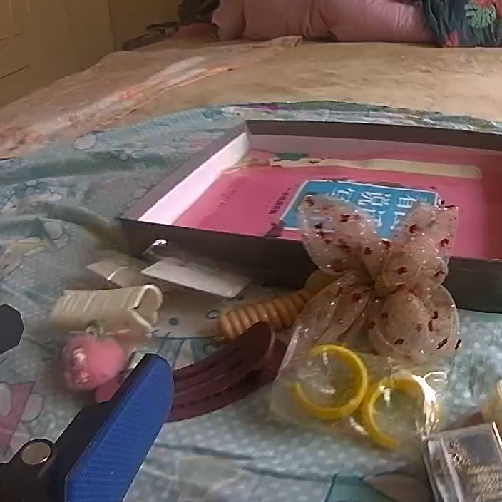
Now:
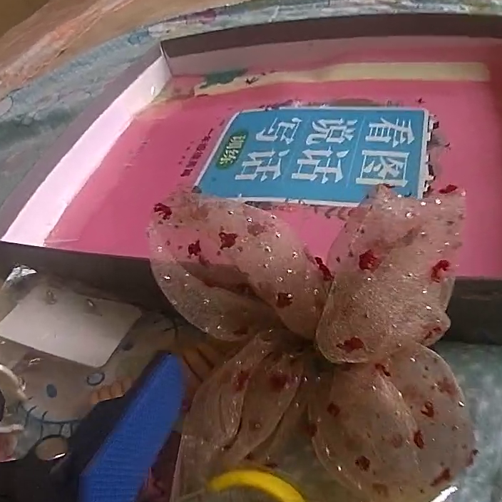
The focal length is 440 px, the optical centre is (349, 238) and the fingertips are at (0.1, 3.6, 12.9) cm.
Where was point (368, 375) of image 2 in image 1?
[405, 295]
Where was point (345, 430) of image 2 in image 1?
[390, 324]
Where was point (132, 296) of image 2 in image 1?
[245, 271]
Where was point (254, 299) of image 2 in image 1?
[348, 254]
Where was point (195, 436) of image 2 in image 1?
[304, 326]
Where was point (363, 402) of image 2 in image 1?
[401, 308]
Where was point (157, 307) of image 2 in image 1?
[260, 281]
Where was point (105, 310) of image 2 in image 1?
[226, 275]
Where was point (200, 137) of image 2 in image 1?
[280, 192]
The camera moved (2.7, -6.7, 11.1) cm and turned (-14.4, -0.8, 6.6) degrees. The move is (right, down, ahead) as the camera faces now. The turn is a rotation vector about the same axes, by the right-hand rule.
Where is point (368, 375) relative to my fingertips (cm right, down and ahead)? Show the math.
Same point in image 1: (405, 295)
Lens distortion: small
Corrected for the turn = (405, 295) rotated by (14.4, 0.8, -6.6) degrees = (411, 177)
Shift in y = 177 - 375 = -198 px
Pixels from centre = 177 - 238 = -61 px
Depth = (focal length · move down - pixels from centre · move ahead) / shift = (440 · (-6.7) - (-61) · 11.1) / (-198) = (-2948 - (-677.1)) / (-198) = -2270.9 / (-198) = 11.5 cm
Right of the camera = (x - centre x) · depth / focal length = (368 - 349) · 11.5 / 440 = 0.5 cm
Down from the camera = (y - centre y) · depth / focal length = (375 - 238) · 11.5 / 440 = 3.6 cm
Offset = (right, down, depth) - fingertips = (0.5, 3.6, 11.5) - (0.1, 3.6, 12.9) = (0.4, 0.0, -1.4) cm
If I closed now, would that point be between the fingertips? yes
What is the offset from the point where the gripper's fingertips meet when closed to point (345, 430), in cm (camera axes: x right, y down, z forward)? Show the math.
Same point in image 1: (390, 324)
Lens distortion: large, but it mostly cancels out here
Corrected for the turn = (390, 324) rotated by (14.4, 0.8, -6.6) degrees = (399, 207)
Shift in y = 207 - 430 = -223 px
Pixels from centre = 207 - 238 = -31 px
Depth = (focal length · move down - pixels from centre · move ahead) / shift = (440 · (-6.7) - (-31) · 11.1) / (-223) = (-2948 - (-344.1)) / (-223) = -2603.9 / (-223) = 11.7 cm
Right of the camera ≈ -0.1 cm
Down from the camera ≈ 5.5 cm
Offset = (right, down, depth) - fingertips = (-0.1, 5.5, 11.7) - (0.1, 3.6, 12.9) = (-0.2, 1.9, -1.2) cm
If I closed now, would that point be between the fingertips? maybe
